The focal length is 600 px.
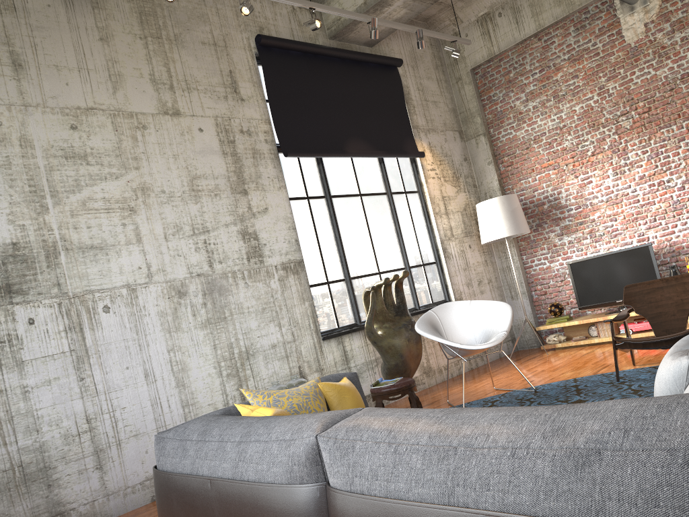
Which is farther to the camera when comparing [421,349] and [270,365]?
[421,349]

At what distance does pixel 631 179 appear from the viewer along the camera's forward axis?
7.74 metres

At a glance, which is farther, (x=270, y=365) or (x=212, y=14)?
(x=212, y=14)

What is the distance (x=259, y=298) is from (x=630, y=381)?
3.62m

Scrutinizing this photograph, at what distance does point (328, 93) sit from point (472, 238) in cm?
310

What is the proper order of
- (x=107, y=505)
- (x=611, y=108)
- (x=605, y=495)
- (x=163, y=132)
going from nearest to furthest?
(x=605, y=495) < (x=107, y=505) < (x=163, y=132) < (x=611, y=108)

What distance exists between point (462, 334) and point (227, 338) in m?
2.45

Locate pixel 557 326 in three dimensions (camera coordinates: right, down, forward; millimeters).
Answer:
(2905, 669, 8135)

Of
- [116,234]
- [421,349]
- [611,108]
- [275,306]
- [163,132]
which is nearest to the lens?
[116,234]

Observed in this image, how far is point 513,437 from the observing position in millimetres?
1449

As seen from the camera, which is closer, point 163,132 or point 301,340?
point 163,132

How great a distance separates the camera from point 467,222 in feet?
29.3

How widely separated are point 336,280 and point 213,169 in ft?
6.41

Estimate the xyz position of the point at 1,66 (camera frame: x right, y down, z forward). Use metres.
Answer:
(-2.87, -1.76, 4.98)

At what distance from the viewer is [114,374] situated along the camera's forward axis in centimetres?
509

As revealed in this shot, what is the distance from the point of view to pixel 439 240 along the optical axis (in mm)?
8426

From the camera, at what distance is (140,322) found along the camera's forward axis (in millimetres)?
5332

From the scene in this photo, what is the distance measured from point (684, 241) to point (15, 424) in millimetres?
7463

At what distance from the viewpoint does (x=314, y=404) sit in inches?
122

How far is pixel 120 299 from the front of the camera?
5252mm

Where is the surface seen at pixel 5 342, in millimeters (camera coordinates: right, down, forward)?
(-2611, 502, 4595)

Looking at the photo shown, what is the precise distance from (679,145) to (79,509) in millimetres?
7538

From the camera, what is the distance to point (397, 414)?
1859 millimetres
